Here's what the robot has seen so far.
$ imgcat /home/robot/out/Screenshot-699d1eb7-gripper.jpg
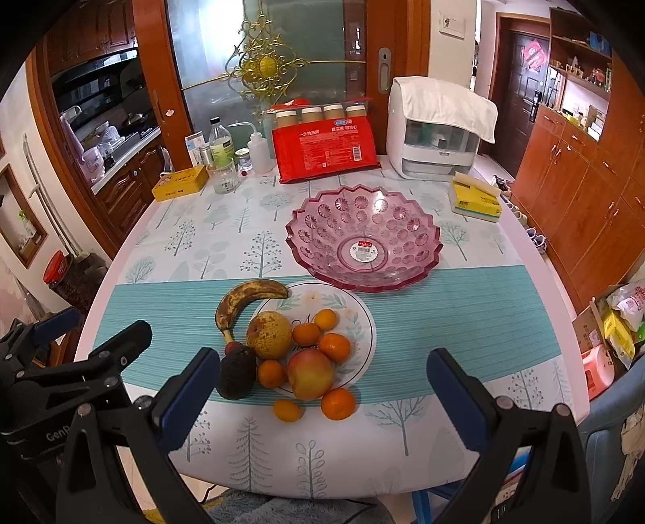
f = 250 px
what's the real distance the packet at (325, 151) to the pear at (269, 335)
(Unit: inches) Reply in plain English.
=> Looks like 19.8 inches.
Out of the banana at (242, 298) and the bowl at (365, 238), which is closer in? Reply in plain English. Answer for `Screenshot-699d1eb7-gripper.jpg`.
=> The banana, I think.
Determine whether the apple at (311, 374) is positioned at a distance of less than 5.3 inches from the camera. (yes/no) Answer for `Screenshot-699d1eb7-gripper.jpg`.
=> No.
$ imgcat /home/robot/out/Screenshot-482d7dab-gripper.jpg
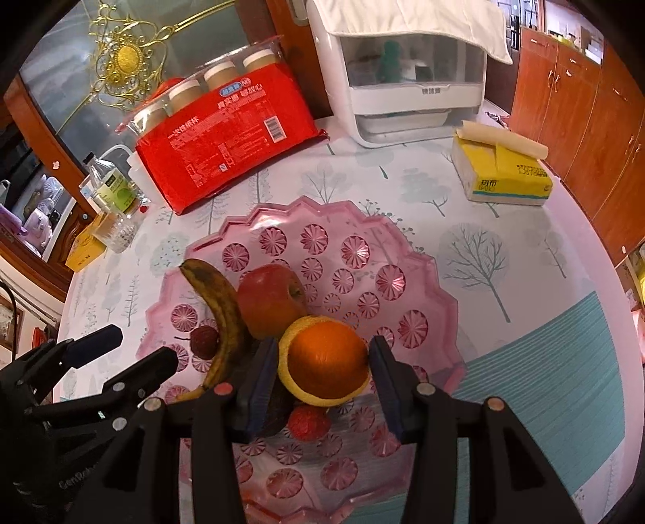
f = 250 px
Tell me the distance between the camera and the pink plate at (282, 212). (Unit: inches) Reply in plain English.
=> I'd estimate 9.2 inches.
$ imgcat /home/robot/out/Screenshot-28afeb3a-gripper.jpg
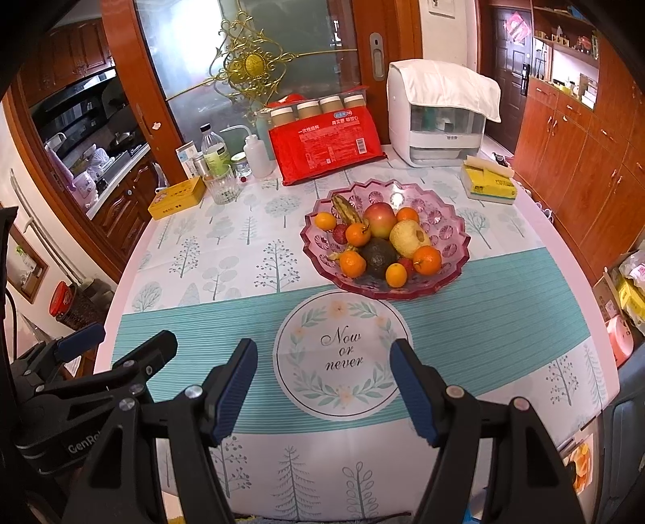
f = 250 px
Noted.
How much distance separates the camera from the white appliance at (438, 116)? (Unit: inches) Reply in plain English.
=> I'd say 18.3 inches.
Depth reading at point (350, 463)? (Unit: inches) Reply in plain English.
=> About 9.7 inches from the camera.
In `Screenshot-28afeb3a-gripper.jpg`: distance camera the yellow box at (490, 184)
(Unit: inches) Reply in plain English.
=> The yellow box at (490, 184) sits about 17.7 inches away.
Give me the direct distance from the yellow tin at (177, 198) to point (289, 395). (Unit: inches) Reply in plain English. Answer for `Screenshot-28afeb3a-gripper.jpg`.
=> Roughly 24.6 inches.
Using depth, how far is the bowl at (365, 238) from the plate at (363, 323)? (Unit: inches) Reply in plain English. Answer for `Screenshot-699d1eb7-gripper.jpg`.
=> Straight line: 7.5 inches.
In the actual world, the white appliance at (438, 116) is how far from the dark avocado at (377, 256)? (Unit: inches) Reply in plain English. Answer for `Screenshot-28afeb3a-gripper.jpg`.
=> 17.0 inches or so.
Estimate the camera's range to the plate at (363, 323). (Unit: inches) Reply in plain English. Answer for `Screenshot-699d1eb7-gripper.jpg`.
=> Roughly 15.1 inches from the viewpoint.
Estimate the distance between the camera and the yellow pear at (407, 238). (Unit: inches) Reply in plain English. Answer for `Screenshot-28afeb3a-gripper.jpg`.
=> Somewhere near 14.3 inches.
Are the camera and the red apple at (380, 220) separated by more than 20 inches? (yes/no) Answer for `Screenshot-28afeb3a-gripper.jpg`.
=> No.
